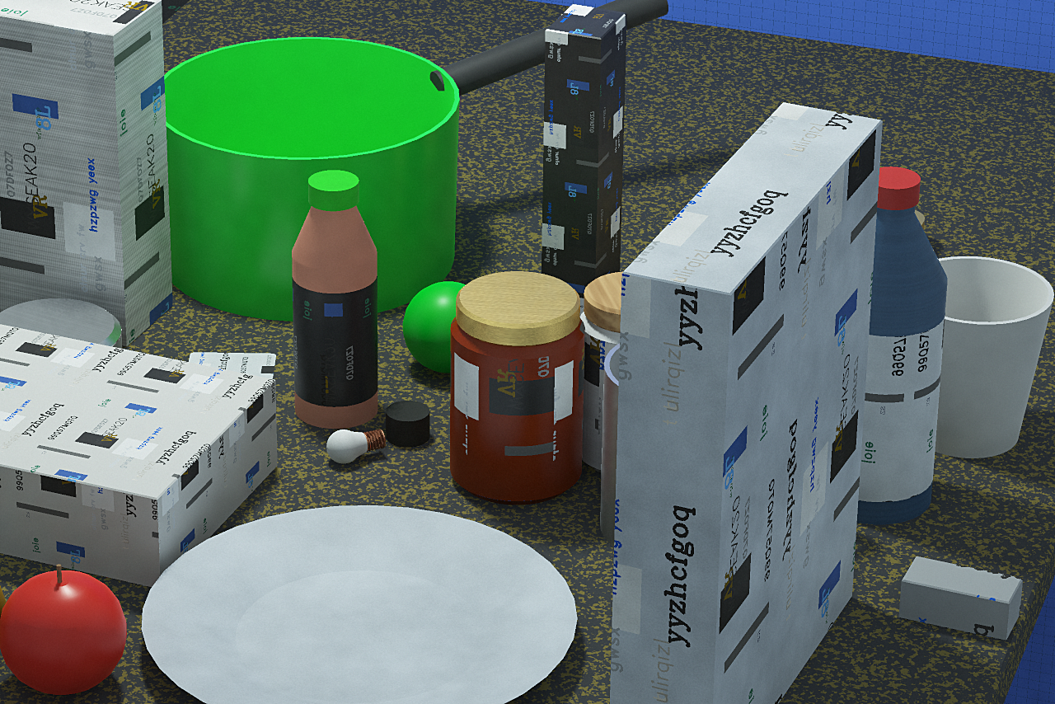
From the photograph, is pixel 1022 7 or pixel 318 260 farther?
pixel 1022 7

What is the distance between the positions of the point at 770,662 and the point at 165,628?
328 mm

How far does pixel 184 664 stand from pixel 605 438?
28.4 centimetres

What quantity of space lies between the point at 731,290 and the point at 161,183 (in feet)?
2.174

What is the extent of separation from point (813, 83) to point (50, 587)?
3.118 ft

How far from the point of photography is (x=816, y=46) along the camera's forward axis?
2691mm

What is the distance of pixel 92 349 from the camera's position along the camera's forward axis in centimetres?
210.8

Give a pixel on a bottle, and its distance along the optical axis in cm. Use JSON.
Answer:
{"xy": [335, 307], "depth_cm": 210.9}

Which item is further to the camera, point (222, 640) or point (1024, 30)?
point (1024, 30)

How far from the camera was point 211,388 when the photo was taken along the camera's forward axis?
6.778ft

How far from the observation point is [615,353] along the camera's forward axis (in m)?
2.017

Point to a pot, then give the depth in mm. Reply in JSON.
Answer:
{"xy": [318, 116], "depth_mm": 2417}

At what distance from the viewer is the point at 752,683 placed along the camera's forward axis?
183.0 centimetres

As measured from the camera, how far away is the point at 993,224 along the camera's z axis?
2415 mm

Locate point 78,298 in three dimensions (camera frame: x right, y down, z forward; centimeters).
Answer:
(-28.2, -3.4, 223.5)

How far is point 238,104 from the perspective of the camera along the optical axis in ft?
7.864

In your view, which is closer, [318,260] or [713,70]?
[318,260]

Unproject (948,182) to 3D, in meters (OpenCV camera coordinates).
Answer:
(0.293, -0.118, 2.475)

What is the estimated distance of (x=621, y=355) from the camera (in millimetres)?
1705
